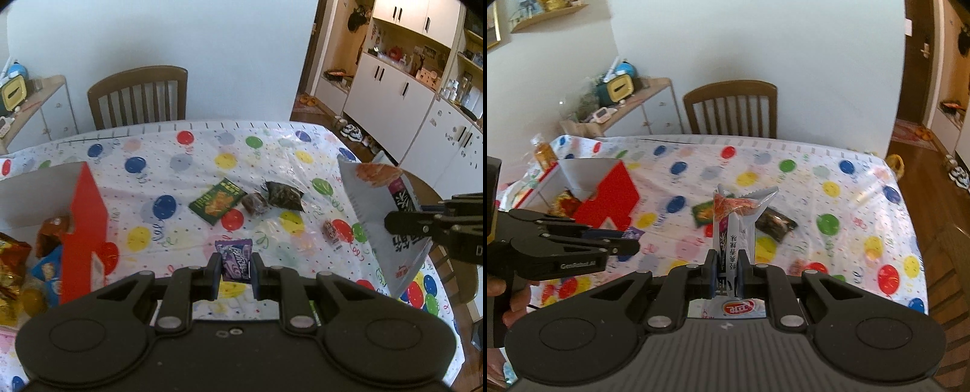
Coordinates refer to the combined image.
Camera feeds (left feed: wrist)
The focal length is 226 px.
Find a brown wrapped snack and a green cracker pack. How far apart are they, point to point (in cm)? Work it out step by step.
Brown wrapped snack: at (255, 204), depth ≈ 33.9 cm
Green cracker pack: at (218, 200), depth ≈ 35.2 cm
Offset across the image ≈ 5.7 cm
Depth offset = 35.2 − 33.9 = 1.3 cm
Straight-line distance = √(offset across the image² + depth offset²) = √(5.7² + 1.3²) = 5.8 cm
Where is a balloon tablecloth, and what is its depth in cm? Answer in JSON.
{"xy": [187, 169], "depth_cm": 40.8}
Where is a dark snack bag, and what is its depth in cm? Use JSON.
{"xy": [284, 196], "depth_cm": 35.8}
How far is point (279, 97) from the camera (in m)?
1.195
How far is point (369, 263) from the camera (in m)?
0.312
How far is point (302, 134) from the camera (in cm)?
54.8
